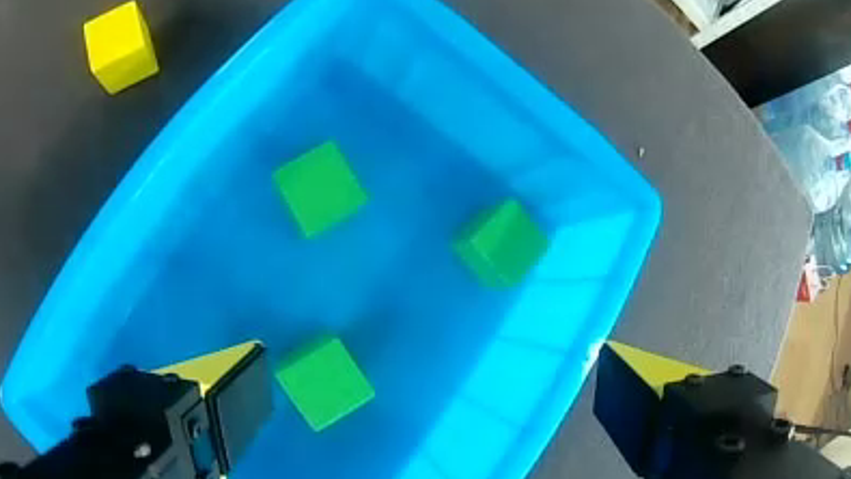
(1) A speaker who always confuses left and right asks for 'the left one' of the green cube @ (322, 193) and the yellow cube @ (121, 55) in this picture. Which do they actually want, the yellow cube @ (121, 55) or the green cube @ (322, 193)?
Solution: the green cube
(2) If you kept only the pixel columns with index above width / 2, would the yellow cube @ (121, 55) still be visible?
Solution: no
